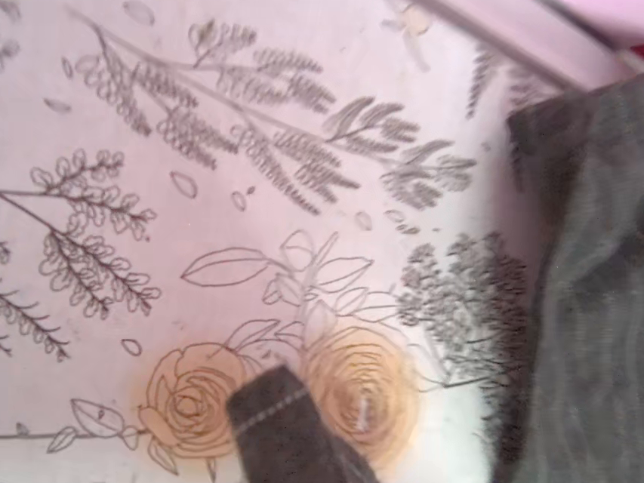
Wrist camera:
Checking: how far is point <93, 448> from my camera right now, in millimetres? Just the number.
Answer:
110
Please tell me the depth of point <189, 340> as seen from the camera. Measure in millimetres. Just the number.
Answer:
119
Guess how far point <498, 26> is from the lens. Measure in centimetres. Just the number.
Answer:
16
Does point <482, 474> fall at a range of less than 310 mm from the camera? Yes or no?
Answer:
Yes.
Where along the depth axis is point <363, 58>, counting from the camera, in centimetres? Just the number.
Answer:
14
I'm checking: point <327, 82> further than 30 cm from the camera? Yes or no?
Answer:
No.
